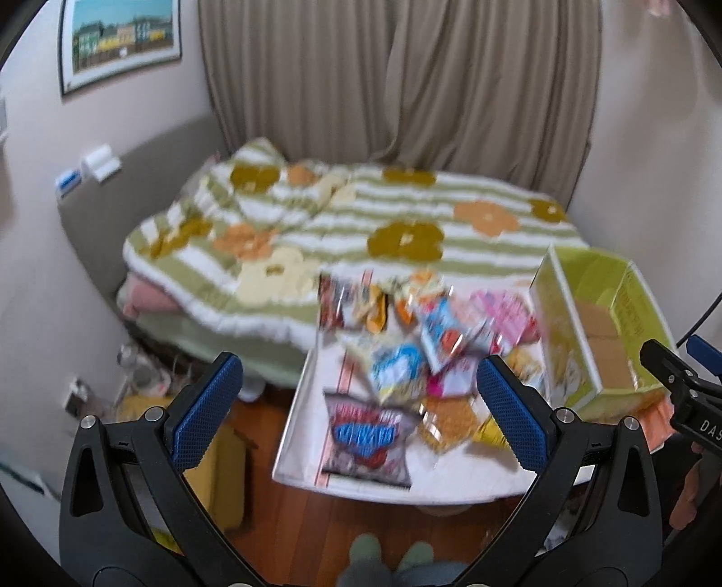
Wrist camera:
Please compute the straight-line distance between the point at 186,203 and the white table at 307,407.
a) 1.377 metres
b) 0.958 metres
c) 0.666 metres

b)

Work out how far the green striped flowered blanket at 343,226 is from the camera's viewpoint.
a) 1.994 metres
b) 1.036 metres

b)

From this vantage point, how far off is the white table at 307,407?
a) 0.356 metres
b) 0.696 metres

a)

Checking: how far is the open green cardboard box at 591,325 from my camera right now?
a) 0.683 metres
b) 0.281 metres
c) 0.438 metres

c)

